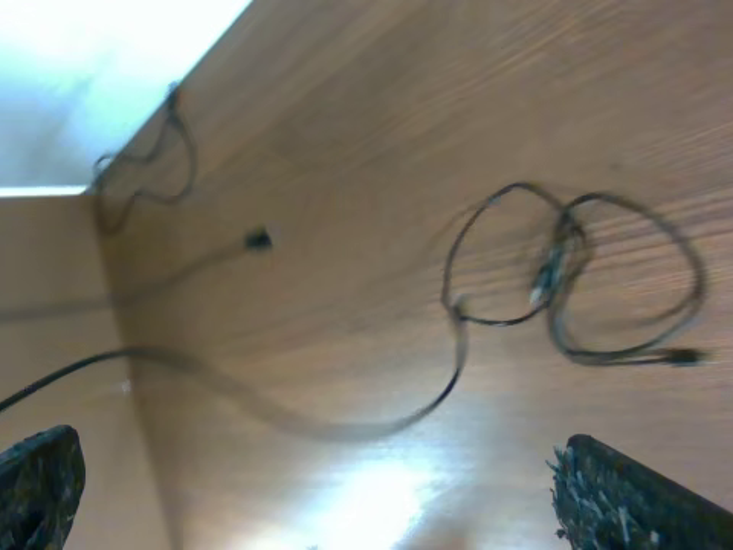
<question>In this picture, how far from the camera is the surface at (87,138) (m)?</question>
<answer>around 0.792m</answer>
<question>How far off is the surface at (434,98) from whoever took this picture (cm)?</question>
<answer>around 45.6cm</answer>
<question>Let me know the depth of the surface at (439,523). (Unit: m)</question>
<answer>around 0.520m</answer>
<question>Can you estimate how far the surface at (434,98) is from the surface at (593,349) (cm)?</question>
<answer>around 25.3cm</answer>
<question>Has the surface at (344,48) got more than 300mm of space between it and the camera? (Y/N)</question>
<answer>Y</answer>
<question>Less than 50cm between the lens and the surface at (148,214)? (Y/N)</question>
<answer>N</answer>
